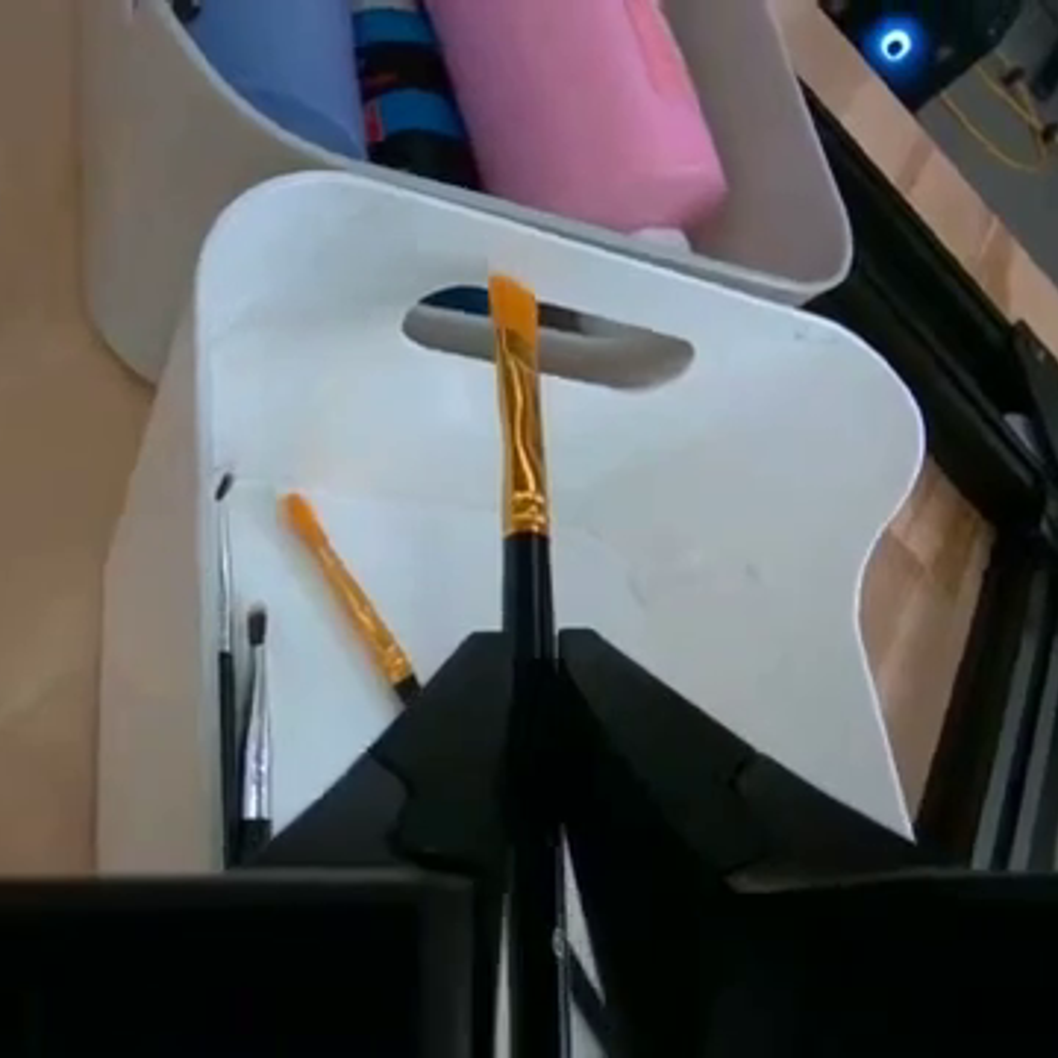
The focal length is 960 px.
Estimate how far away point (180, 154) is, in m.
0.14
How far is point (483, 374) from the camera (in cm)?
17.0
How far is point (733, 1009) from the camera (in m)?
0.06
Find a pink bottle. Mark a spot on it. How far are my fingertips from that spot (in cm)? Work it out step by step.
Where the fingertips would meet: pixel (553, 689), depth ≈ 10.9 cm
Pink bottle: pixel (592, 142), depth ≈ 19.3 cm
Forward = object depth - fingertip depth = 19.3 - 10.9 = 8.4 cm
Right of the fingertips ≈ 1.6 cm
Down from the fingertips ≈ -9.6 cm
Total distance = √(forward² + right² + down²) = √(8.4² + 1.6² + (-9.6)²) = 12.9 cm
